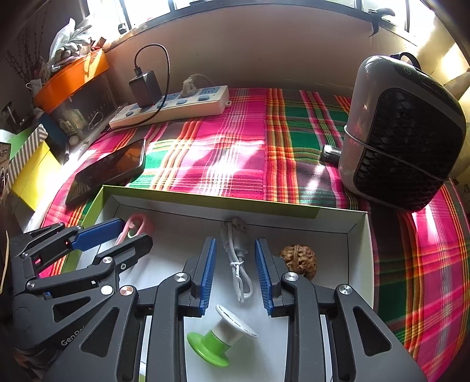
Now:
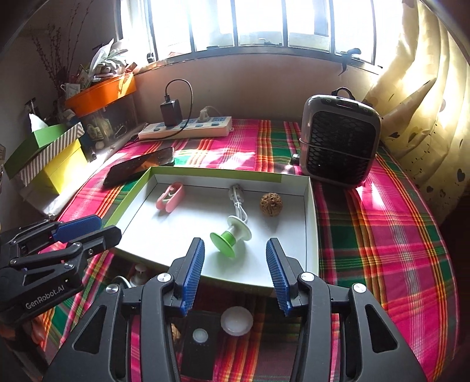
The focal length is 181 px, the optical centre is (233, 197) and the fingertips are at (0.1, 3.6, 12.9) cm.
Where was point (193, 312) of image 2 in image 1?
out of view
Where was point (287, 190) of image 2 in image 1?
[323, 226]
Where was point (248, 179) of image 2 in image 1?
[257, 212]
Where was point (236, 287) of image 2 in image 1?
out of view
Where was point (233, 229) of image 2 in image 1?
[221, 333]
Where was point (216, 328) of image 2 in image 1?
out of view
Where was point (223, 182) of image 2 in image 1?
[214, 212]
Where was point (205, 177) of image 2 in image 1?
[184, 205]
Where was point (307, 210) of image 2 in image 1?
[356, 266]
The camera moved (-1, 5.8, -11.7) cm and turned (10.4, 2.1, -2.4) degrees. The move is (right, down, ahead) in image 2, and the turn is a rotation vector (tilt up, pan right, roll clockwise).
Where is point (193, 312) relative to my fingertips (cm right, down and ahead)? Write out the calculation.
Match in image 1: out of view, so can't triangulate
Estimated depth ≈ 12.9 cm
Right of the camera ≈ -3.4 cm
Down from the camera ≈ 9.8 cm
Offset = (right, down, depth) - fingertips = (-3.4, 9.8, 12.9) - (0.1, 3.6, 12.9) = (-3.5, 6.2, 0.0) cm
Is that point where the fingertips would close? no
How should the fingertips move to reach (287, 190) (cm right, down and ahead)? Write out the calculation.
Match in image 1: (323, 226)
Lens distortion: large, but it has little effect on this depth
Without the rotation = (323, 226) rotated by (-10.4, -2.1, 2.4) degrees = (317, 264)
Disparity in y = 264 - 190 = 74 px
Pixels from centre = 264 - 197 = 67 px
Depth = (focal length * move down - pixels from centre * move ahead) / disparity = (181 * 5.8 - 67 * (-11.7)) / 74 = (1049.8 - (-783.9)) / 74 = 1833.7 / 74 = 24.8 cm
Right of the camera ≈ 7.6 cm
Down from the camera ≈ -0.9 cm
Offset = (right, down, depth) - fingertips = (7.6, -0.9, 24.8) - (0.1, 3.6, 12.9) = (7.5, -4.5, 11.9) cm
Is that point where the fingertips would close? no
